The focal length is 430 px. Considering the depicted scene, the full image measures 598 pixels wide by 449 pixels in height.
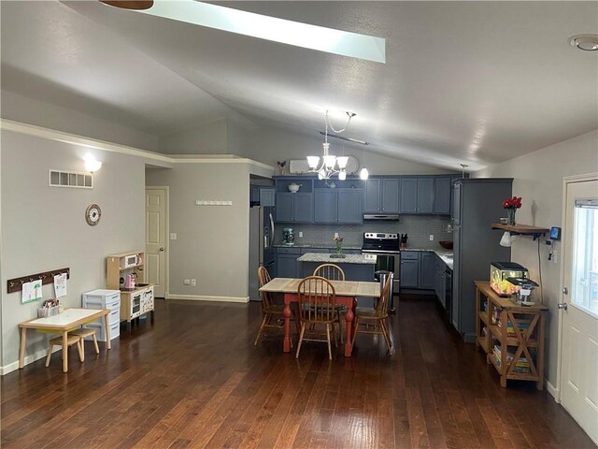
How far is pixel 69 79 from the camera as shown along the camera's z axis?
488 cm

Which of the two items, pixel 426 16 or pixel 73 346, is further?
pixel 73 346

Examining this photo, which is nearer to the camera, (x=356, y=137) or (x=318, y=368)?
(x=318, y=368)

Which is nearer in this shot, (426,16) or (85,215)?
(426,16)

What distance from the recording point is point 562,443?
9.95 ft

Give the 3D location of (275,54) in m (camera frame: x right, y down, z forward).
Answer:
(-0.18, -1.25, 3.18)

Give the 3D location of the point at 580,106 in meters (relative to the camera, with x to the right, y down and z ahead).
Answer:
(1.64, -0.69, 2.51)

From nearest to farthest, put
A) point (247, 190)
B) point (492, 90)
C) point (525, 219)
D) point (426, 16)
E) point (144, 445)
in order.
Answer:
point (426, 16)
point (492, 90)
point (144, 445)
point (525, 219)
point (247, 190)

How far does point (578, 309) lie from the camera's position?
132 inches

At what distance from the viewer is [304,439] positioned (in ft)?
10.1

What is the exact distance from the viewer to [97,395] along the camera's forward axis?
3.77 m

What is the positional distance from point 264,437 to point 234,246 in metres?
4.56

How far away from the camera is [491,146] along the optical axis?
15.0 feet

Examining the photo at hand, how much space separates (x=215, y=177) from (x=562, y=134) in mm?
5401

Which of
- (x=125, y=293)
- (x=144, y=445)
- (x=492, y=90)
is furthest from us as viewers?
(x=125, y=293)

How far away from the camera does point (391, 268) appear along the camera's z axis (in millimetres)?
8008

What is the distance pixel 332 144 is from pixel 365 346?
474 centimetres

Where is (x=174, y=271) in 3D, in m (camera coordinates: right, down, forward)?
(-2.22, 0.84, 7.64)

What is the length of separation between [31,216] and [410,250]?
239 inches

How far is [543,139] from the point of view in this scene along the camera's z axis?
367 centimetres

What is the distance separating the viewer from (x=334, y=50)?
104 inches

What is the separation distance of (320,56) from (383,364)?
3.22 meters

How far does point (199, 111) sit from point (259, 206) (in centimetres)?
190
